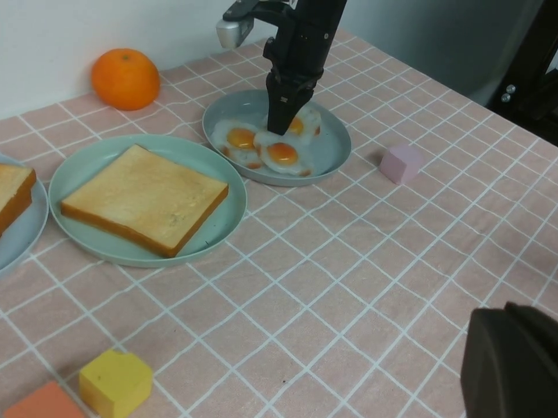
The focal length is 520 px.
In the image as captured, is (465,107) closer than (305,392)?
No

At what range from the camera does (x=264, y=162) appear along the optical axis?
670 mm

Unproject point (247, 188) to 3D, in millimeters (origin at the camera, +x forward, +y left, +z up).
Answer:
(656, 39, 25)

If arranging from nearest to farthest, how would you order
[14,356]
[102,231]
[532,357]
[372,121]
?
[532,357] < [14,356] < [102,231] < [372,121]

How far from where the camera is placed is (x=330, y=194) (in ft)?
2.221

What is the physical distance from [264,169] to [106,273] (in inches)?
9.71

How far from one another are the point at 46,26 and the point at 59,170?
172mm

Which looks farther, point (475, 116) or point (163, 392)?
point (475, 116)

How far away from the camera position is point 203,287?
515 mm

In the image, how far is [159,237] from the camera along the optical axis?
0.511 meters

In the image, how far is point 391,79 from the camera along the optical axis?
3.219 ft

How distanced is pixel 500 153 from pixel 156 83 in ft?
1.821

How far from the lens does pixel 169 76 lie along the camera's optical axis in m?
0.789

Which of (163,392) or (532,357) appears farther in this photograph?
(163,392)

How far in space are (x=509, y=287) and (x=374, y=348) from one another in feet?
0.672

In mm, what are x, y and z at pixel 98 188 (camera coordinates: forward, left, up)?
(543, 183, 20)

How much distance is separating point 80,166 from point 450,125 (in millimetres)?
603

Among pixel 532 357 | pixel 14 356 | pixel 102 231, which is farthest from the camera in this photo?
pixel 102 231

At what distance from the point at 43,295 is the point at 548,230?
0.633 meters

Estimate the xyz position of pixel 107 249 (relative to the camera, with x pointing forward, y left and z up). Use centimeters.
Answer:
(52.0, 16.7, -4.0)

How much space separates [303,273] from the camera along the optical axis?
1.855 ft

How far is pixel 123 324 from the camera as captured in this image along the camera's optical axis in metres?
0.462

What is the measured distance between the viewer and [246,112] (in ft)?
2.412
